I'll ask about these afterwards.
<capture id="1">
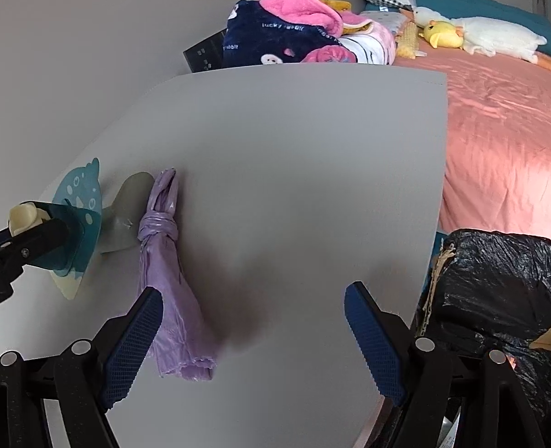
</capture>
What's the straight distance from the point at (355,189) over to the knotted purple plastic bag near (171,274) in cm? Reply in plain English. Estimated: 12.8 cm.
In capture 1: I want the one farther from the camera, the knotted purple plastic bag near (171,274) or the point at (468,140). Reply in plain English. Looks like the point at (468,140).
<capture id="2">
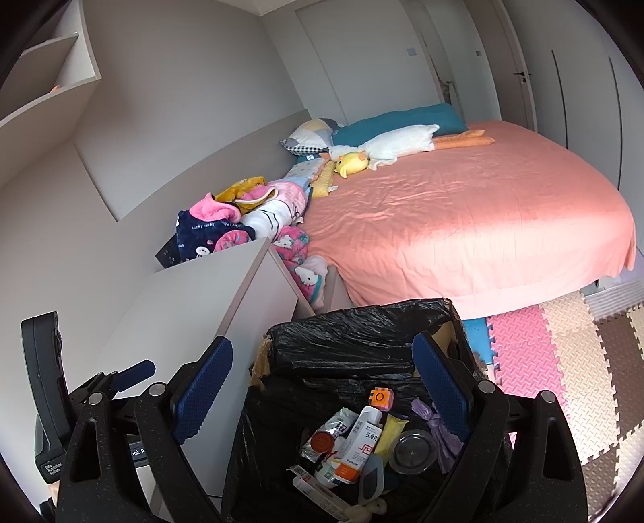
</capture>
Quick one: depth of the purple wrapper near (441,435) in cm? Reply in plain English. Somewhere near 31.0 cm.
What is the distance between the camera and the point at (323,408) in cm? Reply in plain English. It's 43.0 cm away.
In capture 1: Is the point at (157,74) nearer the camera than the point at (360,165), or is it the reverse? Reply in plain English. The point at (360,165) is nearer the lens.
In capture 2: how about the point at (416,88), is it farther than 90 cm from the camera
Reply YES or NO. YES
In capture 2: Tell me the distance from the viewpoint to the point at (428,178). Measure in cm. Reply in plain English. That's 105.1 cm.
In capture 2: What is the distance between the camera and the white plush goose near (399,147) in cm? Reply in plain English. It's roughly 133.3 cm from the lens.
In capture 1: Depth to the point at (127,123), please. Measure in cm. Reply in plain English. I'd estimate 39.3 cm.
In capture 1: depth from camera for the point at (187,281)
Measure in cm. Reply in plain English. Somewhere near 17.0 cm.
